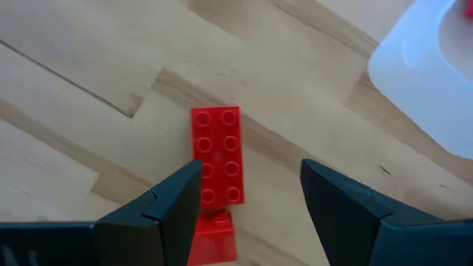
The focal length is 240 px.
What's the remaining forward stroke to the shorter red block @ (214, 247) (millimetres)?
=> 14mm
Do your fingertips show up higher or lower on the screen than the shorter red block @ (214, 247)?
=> higher
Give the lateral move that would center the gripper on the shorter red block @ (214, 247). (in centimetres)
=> left 2.3cm
